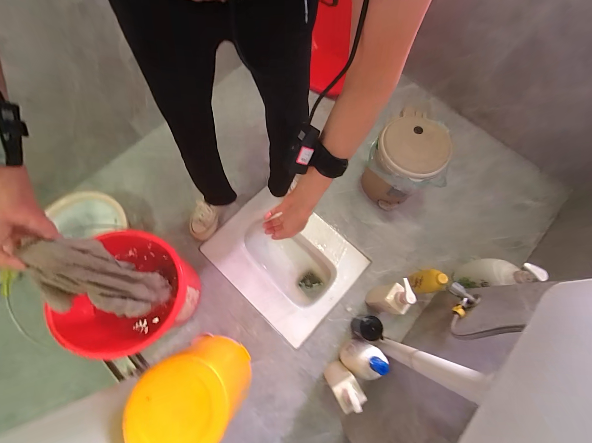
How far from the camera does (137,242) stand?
0.77 metres

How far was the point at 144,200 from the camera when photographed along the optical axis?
3.495 feet

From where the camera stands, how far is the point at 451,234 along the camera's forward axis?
1.09 metres

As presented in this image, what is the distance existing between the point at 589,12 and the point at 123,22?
1327 millimetres

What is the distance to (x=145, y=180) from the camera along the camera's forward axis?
109.1 centimetres

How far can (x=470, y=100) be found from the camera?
1266mm

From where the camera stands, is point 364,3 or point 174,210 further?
point 174,210

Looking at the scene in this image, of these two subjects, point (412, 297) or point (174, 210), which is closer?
point (412, 297)

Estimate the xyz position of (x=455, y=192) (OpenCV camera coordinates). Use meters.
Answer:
(0.720, -0.133, 1.150)

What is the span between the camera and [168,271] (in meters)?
0.82

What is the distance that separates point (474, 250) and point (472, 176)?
0.40m

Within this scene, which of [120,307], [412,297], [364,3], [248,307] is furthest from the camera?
[248,307]

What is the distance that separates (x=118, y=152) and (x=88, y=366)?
33.28 inches

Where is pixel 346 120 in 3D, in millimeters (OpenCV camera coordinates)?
(66, -132, 334)

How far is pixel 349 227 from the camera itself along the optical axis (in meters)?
1.04

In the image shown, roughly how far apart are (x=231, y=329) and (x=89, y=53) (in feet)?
3.35

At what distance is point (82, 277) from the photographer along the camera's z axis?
42.5cm

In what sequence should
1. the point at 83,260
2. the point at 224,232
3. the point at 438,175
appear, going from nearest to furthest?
the point at 83,260
the point at 438,175
the point at 224,232

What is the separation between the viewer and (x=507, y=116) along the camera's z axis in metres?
1.10

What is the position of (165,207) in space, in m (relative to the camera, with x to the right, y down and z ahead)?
(-0.543, -0.060, 1.065)

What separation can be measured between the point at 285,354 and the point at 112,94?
3.705ft

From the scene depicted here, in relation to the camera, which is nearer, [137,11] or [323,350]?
[137,11]

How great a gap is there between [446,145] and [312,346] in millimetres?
802
